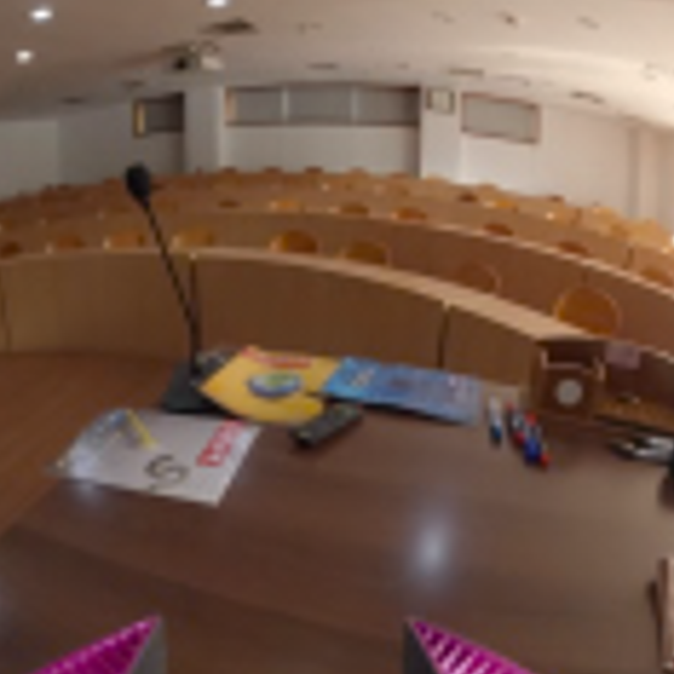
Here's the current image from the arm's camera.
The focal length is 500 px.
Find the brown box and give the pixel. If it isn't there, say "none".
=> x=625, y=383
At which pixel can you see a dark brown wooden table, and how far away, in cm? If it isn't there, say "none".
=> x=290, y=573, 50 cm
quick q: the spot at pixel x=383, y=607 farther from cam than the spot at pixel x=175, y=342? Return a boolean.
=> False
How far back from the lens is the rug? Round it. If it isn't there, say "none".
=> none
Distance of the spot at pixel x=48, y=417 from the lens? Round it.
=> About 255 cm from the camera.
